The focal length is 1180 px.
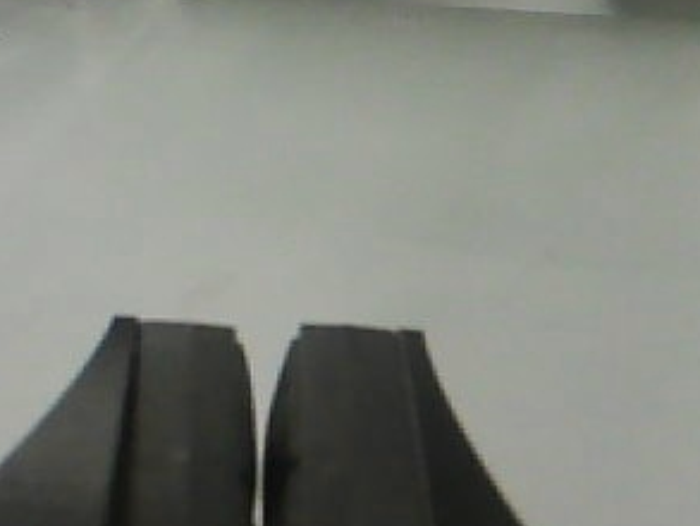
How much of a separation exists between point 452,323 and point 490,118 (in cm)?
63.3

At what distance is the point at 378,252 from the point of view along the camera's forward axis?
179.1 cm

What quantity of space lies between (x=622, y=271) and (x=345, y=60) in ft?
2.821

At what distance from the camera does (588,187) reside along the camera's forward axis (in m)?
1.960

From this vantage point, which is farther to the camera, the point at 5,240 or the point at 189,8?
the point at 189,8

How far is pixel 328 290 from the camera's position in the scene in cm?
171.2

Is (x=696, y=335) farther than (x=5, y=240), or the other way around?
(x=5, y=240)

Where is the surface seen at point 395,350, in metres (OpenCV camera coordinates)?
(0.004, 0.008, 0.111)

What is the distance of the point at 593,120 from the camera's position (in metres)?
2.151

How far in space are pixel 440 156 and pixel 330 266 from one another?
393 mm

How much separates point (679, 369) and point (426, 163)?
61.3 cm

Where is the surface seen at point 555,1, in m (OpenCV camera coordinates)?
(0.458, -0.586, 2.648)

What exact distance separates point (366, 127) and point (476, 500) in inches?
81.20

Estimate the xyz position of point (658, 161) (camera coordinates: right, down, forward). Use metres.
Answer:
(0.512, -0.173, 2.029)

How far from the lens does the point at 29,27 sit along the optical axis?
2.574 meters

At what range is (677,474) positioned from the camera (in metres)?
1.418

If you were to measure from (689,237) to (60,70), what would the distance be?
1270 millimetres

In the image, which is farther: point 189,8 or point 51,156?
point 189,8

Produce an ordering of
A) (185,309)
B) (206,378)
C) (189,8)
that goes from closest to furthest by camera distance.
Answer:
(206,378) → (185,309) → (189,8)

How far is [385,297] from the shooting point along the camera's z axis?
169.5 cm

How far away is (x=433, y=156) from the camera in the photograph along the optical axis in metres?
2.050

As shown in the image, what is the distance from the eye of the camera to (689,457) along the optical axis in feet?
4.728

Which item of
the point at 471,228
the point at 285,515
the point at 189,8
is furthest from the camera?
the point at 189,8
